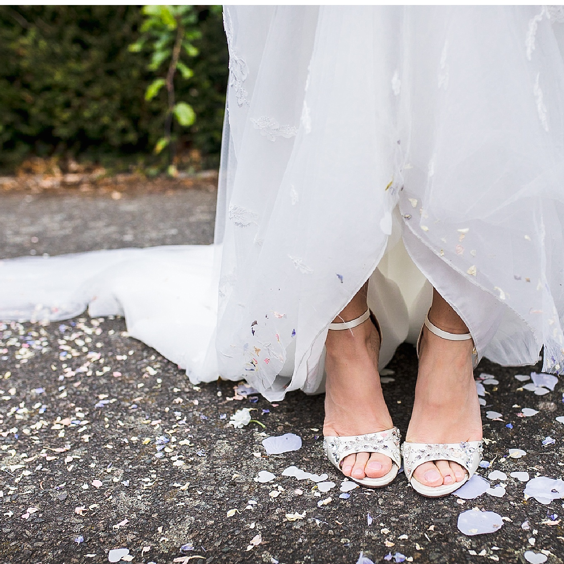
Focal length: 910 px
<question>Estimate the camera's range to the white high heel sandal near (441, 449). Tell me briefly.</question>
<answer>From the lens, the white high heel sandal near (441, 449) is about 102.1 centimetres away.</answer>
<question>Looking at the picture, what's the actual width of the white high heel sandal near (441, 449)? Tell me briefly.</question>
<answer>The real-world width of the white high heel sandal near (441, 449) is close to 8.7 centimetres.</answer>
